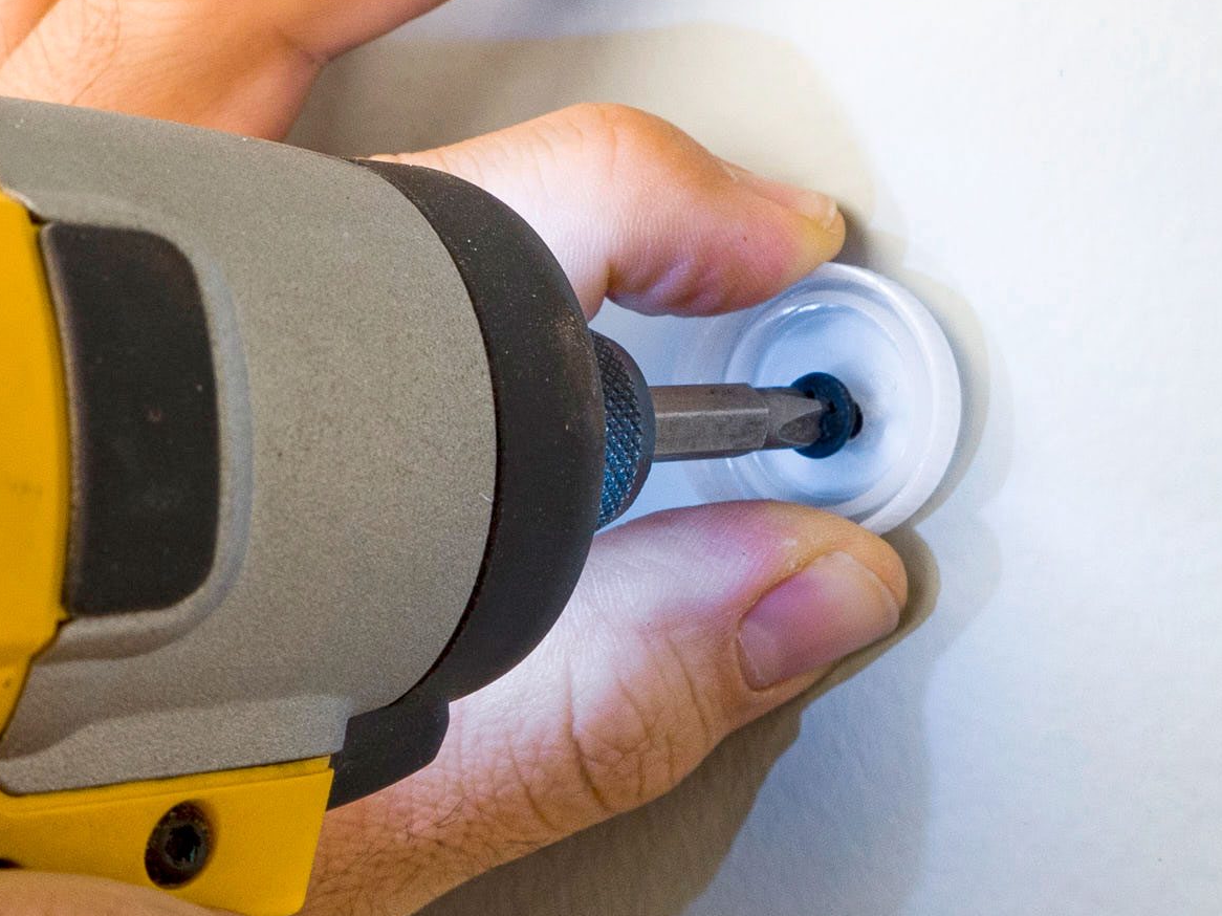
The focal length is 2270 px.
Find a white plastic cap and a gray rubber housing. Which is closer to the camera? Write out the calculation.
White plastic cap: pixel (863, 364), depth ≈ 29.8 cm
Gray rubber housing: pixel (289, 451), depth ≈ 22.0 cm
Compare the depths: 22.0 < 29.8
Closer to the camera: gray rubber housing
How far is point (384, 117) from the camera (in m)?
0.364
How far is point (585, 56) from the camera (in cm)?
33.2
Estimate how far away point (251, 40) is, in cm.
35.8
